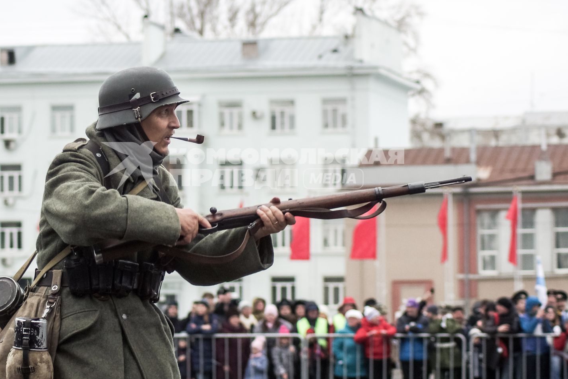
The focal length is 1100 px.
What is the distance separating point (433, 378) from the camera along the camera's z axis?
13782 millimetres

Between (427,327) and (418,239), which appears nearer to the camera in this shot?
(427,327)

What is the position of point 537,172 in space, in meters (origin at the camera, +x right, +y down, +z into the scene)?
(8.06, -0.55, 35.19)

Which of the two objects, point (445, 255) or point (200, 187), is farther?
point (200, 187)

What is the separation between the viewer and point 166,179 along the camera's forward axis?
4.25 m

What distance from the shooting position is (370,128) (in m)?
45.6

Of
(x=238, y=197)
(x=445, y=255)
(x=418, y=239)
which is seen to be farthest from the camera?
(x=238, y=197)

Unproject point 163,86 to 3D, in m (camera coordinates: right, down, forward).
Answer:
(-0.44, -0.38, 4.02)

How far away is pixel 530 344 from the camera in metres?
13.5

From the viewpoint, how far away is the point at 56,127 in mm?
47652

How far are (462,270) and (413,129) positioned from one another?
620 inches

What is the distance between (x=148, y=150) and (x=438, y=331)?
1032 centimetres

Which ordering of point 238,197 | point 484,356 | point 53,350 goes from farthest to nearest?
point 238,197 > point 484,356 > point 53,350

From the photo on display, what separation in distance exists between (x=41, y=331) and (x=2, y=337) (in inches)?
8.5

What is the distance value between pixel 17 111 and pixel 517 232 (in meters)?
23.2

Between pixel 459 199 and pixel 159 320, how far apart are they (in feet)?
104

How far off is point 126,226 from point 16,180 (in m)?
45.7

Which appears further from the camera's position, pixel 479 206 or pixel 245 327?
pixel 479 206

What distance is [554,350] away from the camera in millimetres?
13669

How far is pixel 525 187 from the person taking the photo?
35.1m

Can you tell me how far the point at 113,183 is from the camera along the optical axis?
3943mm

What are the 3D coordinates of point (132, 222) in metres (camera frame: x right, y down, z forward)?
(-0.50, 0.11, 3.65)

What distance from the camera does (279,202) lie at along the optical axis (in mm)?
3981
